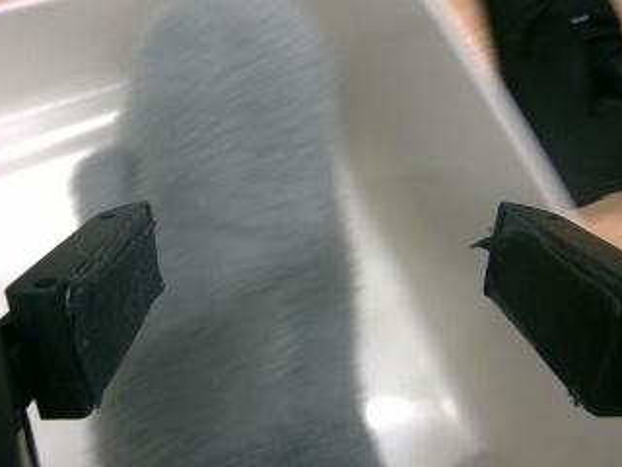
Depth-wise, the surface at (362, 265) or the blurred grey glove seen at (243, 242): which comes first? -> The blurred grey glove seen at (243, 242).
Estimate depth: the surface at (446, 271). In meters, please. -> Roughly 0.212 m.
I want to know how far the surface at (523, 92) is from the camera. In meters, please. -> Roughly 0.250 m.
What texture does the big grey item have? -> Soft and fuzzy
In the actual world, the surface at (362, 265) is how far from the blurred grey glove seen at (243, 242)? In meters, please. -> Roughly 0.073 m.
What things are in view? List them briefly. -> Grey fuzzy mitt-shaped item, white container, black gripper fingers, black object
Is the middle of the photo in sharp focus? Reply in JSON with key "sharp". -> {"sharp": false}
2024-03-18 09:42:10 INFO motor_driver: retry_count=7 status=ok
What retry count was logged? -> The logged retry count was 7.
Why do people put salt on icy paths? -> Salt lowers the freezing point of water, which helps the ice melt.
